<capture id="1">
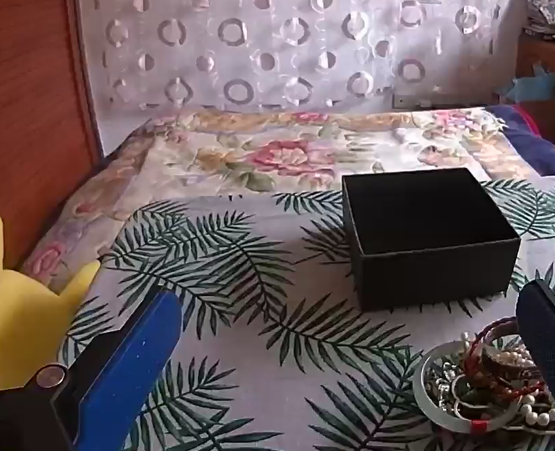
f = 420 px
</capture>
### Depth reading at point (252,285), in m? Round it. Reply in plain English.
0.36 metres from the camera.

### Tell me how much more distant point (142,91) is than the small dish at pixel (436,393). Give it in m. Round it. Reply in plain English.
Around 1.92 metres, I think.

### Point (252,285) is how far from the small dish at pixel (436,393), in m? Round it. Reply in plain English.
The distance is about 0.18 metres.

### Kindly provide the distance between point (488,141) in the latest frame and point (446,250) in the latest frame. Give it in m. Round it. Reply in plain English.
Roughly 1.15 metres in a straight line.

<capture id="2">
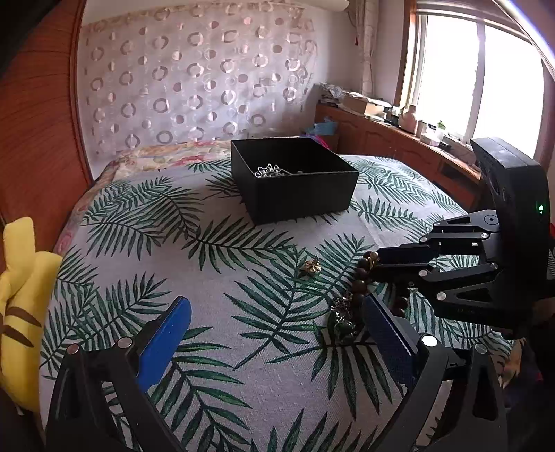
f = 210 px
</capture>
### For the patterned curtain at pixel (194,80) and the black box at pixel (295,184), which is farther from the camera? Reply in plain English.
It would be the patterned curtain.

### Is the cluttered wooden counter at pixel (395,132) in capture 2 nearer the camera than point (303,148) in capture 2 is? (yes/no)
No.

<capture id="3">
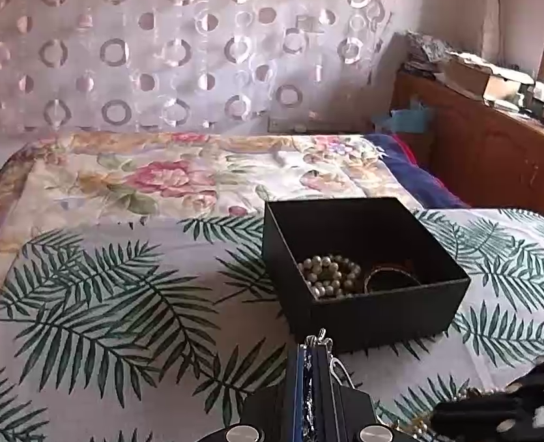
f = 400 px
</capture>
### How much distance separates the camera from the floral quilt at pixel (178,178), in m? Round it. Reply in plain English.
Roughly 1.16 metres.

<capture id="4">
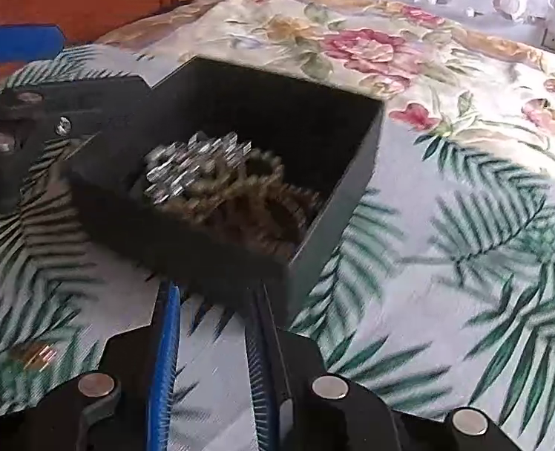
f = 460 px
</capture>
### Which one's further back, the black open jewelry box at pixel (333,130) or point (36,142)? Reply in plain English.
The farther one is the black open jewelry box at pixel (333,130).

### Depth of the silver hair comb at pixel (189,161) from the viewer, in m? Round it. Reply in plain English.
Close to 0.26 metres.

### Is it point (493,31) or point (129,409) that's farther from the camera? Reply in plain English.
I think point (493,31).

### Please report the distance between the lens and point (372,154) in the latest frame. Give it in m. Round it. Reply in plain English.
That's 0.24 metres.

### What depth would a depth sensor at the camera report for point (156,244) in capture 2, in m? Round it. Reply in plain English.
Looks like 0.20 metres.

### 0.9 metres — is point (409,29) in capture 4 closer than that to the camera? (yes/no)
No.

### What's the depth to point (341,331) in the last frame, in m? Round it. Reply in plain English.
0.21 metres, roughly.

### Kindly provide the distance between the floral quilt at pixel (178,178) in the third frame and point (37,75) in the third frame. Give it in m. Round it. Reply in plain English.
I get 1.27 metres.

